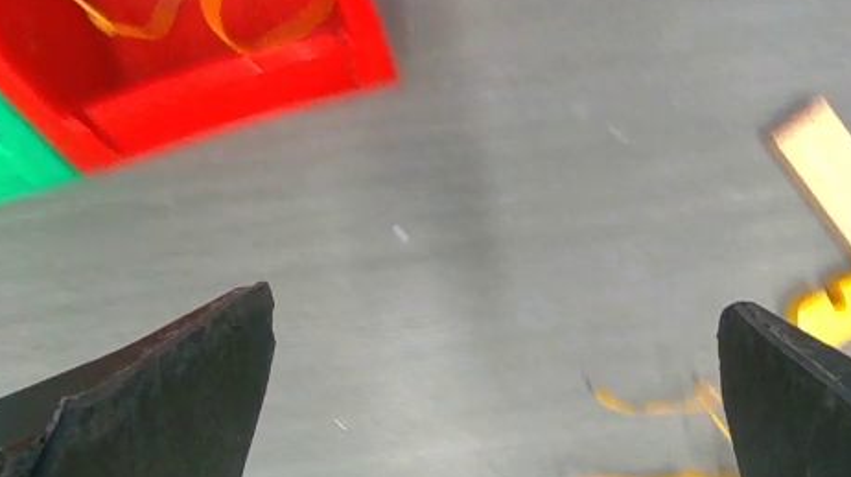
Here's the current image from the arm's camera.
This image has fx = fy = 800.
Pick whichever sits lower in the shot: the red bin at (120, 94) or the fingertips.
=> the fingertips
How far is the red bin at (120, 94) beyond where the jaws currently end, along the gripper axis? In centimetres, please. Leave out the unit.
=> 12.3
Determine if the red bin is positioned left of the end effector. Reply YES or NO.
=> YES
